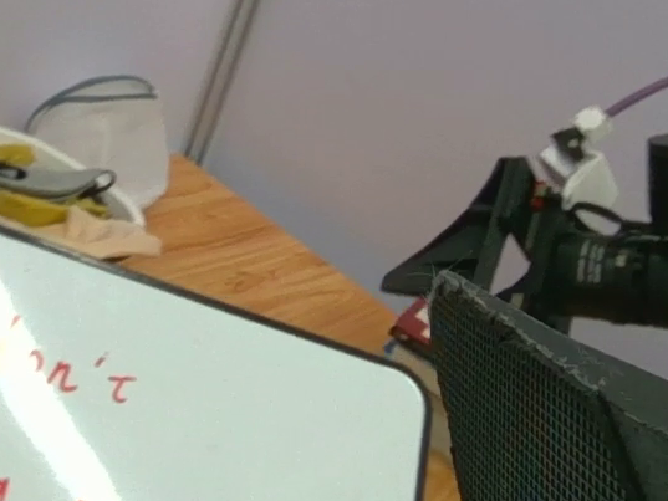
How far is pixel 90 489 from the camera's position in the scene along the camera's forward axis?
405 mm

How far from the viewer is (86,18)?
88.3cm

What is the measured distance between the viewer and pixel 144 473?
0.42 m

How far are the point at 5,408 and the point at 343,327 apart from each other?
538 mm

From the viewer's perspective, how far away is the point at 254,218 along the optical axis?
1056mm

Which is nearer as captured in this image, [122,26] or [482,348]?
[482,348]

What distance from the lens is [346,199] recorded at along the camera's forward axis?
1042 mm

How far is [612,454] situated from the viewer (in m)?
0.09

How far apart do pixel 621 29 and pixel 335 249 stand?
42.2 centimetres

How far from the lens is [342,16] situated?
995 millimetres

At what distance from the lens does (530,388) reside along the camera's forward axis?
111 millimetres

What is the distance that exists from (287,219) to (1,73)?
426 mm

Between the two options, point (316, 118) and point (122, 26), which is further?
point (316, 118)

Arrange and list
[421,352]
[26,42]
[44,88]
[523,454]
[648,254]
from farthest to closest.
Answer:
[44,88]
[26,42]
[421,352]
[648,254]
[523,454]

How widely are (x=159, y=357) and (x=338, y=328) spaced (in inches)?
18.48

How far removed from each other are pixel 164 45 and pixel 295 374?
2.179 feet

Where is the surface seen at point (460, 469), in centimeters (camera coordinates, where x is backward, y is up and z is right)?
(-13.9, -3.5, 2.0)

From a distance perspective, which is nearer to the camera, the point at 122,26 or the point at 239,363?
the point at 239,363

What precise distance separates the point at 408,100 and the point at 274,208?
0.813 feet

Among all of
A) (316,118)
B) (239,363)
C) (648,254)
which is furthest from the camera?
(316,118)

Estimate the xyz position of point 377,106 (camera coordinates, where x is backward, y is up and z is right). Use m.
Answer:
(-0.994, 0.176, 0.050)

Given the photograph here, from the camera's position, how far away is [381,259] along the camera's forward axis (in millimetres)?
1027

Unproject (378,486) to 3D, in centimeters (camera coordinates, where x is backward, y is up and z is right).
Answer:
(-47.1, -13.1, 2.2)
